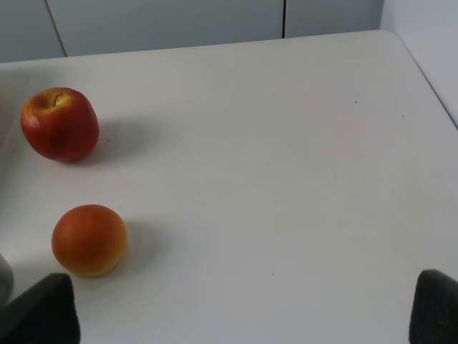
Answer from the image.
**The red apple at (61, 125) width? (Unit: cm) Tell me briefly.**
Somewhere near 7.9 centimetres.

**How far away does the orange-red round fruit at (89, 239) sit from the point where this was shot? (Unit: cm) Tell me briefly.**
Its depth is about 38.9 centimetres.

